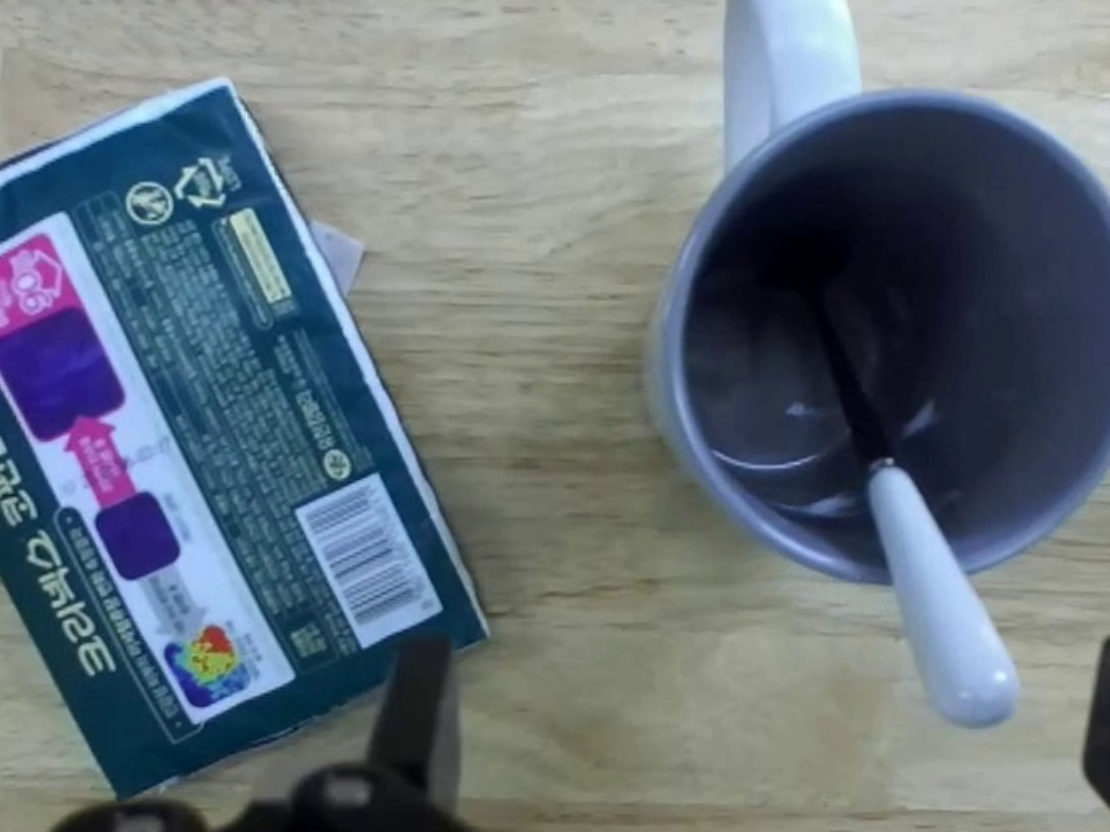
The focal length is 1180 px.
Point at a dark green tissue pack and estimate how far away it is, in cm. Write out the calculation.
Location: (167, 437)
Endpoints: (42, 147), (321, 716)
Apparent size = √((321 − 42)² + (716 − 147)²) = 634 px
Real size ≈ 15.9 cm
Distance from the camera = focal length × real size ÷ apparent size = 1180 × 15.9 ÷ 634 = 29.6 cm
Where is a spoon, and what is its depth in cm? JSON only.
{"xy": [940, 598], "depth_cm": 18.3}
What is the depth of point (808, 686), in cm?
34.0
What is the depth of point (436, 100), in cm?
31.9
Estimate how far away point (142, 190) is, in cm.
29.3
